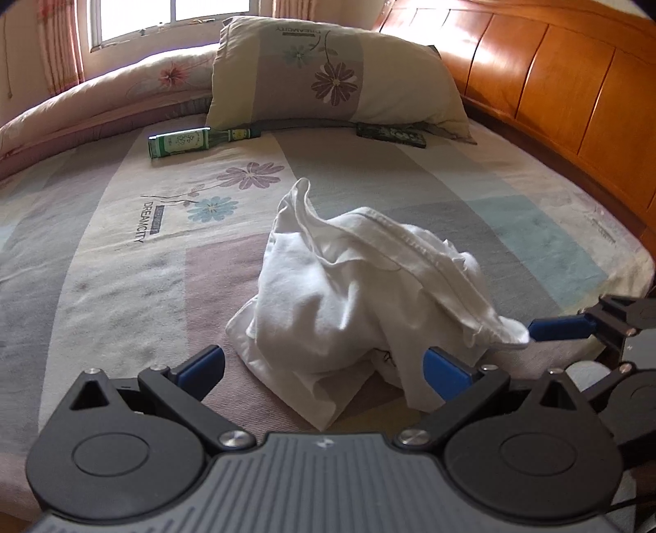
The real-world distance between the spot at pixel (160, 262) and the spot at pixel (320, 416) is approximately 10.0 inches.
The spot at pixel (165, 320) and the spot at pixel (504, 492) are 11.6 inches apart.
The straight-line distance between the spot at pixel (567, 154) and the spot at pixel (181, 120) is 43.7 inches.
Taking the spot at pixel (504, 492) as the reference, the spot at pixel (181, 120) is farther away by 27.4 inches.
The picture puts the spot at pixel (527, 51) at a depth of 24.3 inches.
